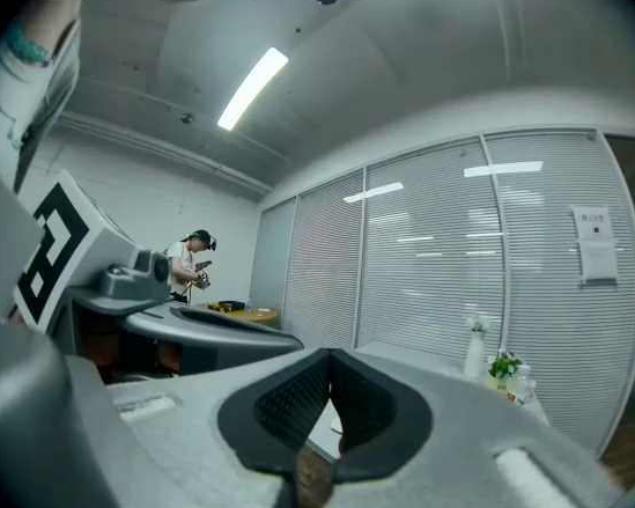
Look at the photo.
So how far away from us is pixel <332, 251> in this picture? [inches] Close to 71.1in.
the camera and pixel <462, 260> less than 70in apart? Yes
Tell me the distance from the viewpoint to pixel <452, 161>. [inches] Depth: 42.8in.
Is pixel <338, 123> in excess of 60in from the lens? Yes
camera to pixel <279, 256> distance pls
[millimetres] Its depth is about 2506mm.
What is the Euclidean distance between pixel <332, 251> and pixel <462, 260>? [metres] approx 1.180m
